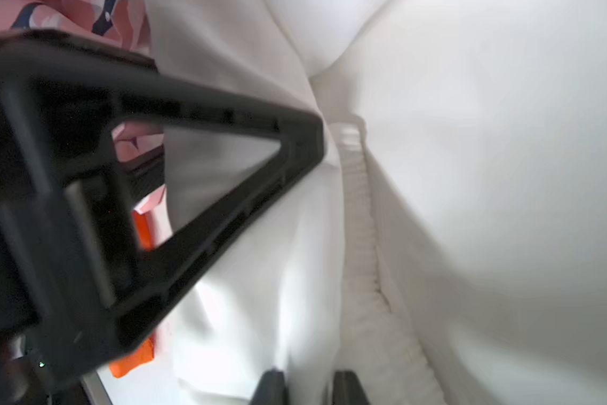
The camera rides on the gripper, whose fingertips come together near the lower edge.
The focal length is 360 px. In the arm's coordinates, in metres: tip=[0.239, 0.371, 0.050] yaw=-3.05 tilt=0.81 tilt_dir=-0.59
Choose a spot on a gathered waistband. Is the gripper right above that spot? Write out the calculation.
Gathered waistband: pixel (368, 256)
Going straight down, the gripper lands at: (308, 389)
Offset right in the picture ~ -0.001 m
Offset up in the picture ~ 0.028 m
Picture right, in the arm's axes = (cos(yaw), sin(yaw)) = (cos(-3.05), sin(-3.05)) = (-0.996, -0.091)
Picture up, in the arm's axes = (-sin(yaw), cos(yaw)) = (0.091, -0.996)
Move = offset right * picture right + offset up * picture up = -0.001 * (-0.996, -0.091) + 0.028 * (0.091, -0.996) = (0.004, -0.028) m
Goal = tip + move = (0.239, 0.371) + (0.004, -0.028) = (0.243, 0.343) m
Length of the move = sqrt(0.004**2 + (-0.028)**2) = 0.028 m
Lined up (within 0.02 m)? 0.028 >= 0.02, so no
